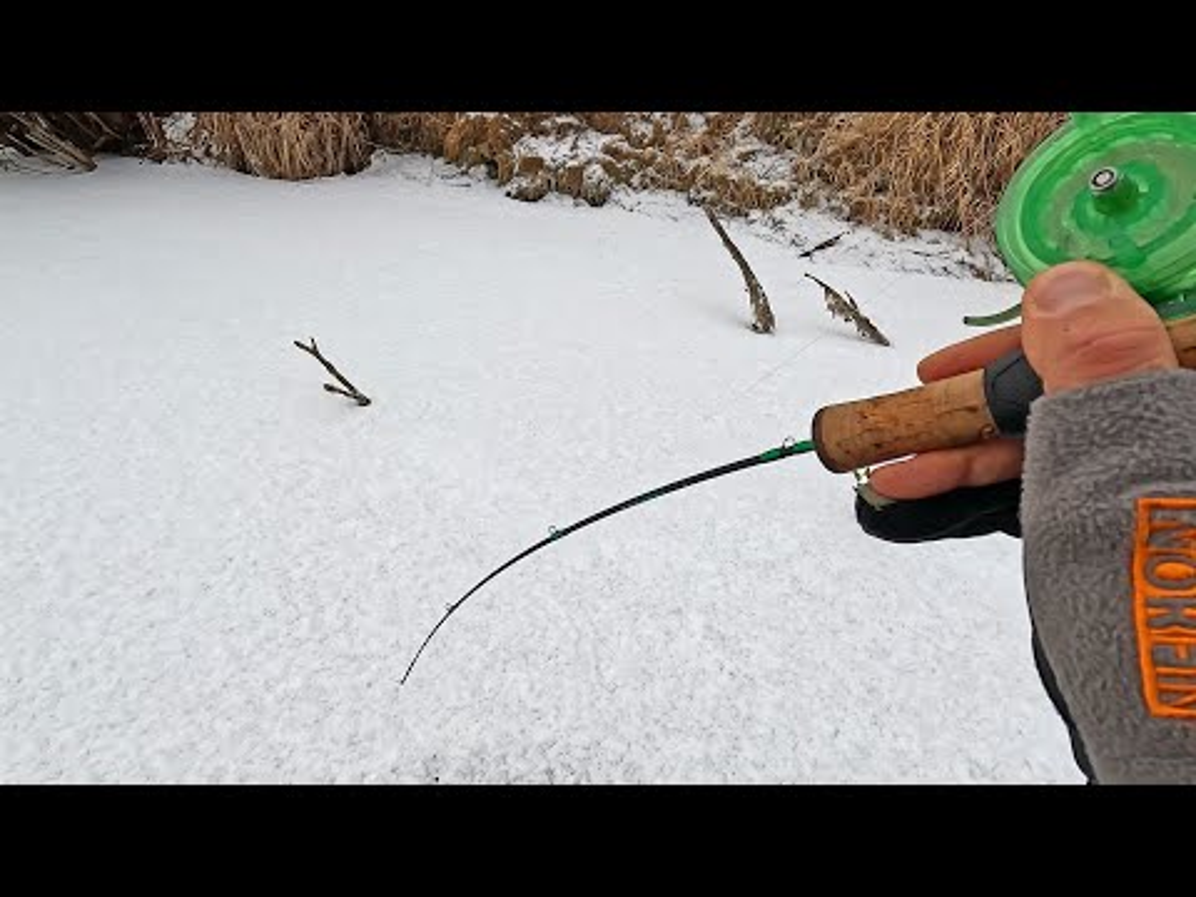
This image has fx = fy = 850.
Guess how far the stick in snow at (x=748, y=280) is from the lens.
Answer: The range from the camera to the stick in snow at (x=748, y=280) is 6.0ft.
